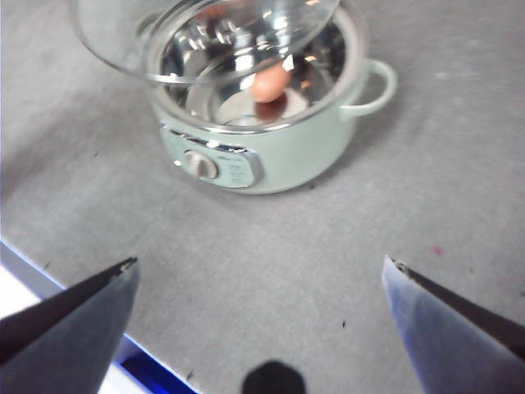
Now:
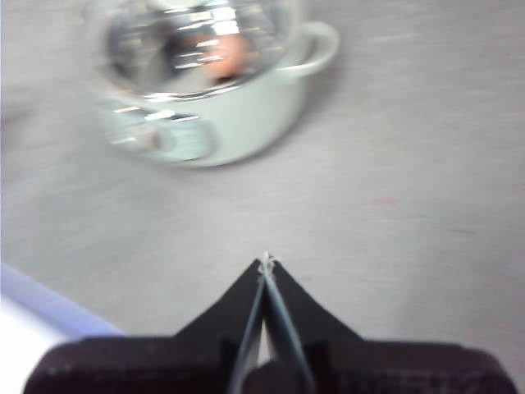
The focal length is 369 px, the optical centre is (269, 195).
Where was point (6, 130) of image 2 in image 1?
[63, 139]
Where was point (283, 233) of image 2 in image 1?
[320, 271]
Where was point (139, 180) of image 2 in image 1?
[182, 200]
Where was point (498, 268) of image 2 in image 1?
out of view
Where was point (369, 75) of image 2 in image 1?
[424, 112]
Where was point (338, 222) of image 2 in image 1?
[379, 266]
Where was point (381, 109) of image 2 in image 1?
[434, 149]
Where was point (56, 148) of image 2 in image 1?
[107, 162]
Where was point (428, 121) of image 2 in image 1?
[485, 166]
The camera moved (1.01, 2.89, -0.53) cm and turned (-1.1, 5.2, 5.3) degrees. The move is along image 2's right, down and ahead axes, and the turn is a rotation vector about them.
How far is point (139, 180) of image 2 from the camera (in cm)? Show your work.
In image 1: (182, 200)
Lens distortion: small
Without the rotation = (182, 200) rotated by (1.1, -5.2, -5.3) degrees = (146, 203)
Shift in y = 203 − 180 = 23 px
Pixels from centre = 203 − 195 = 8 px
Depth = (focal length × move down − pixels from centre × move ahead) / shift = (369 × 2.89 − 8 × (-0.53)) / 23 = (1066.41 − (-4.24)) / 23 = 1070.65 / 23 = 46.6 cm
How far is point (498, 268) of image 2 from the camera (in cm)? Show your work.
In image 1: out of view, so can't triangulate
Depth by eye ≈ 38.7 cm
